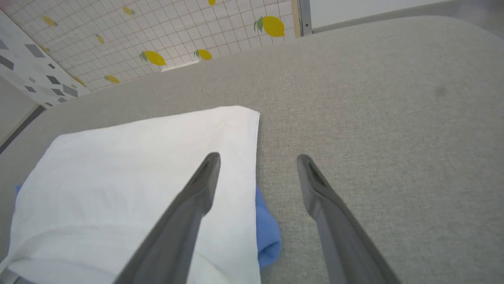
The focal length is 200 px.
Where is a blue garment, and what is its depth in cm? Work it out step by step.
Position in the image: (266, 225)
Edges: (256, 227), (278, 226)
Span in the image = sqrt((278 - 256)^2 + (227 - 226)^2) = 22 px
Real span: about 1.8 cm
Distance = focal length * real span / span in the image = 200 * 1.8 / 22 = 16.4 cm
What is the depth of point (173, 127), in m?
0.277
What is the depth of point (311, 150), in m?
0.198
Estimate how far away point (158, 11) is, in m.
0.783
